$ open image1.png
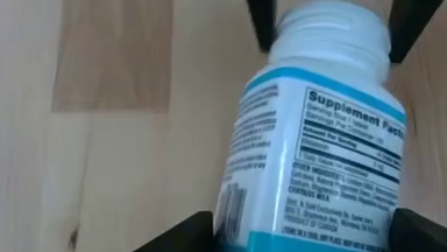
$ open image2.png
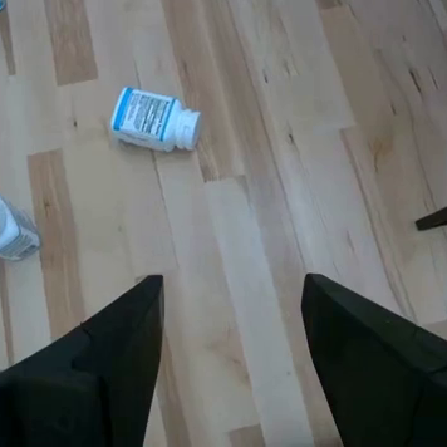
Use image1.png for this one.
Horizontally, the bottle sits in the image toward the right.
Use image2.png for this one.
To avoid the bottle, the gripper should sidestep right.
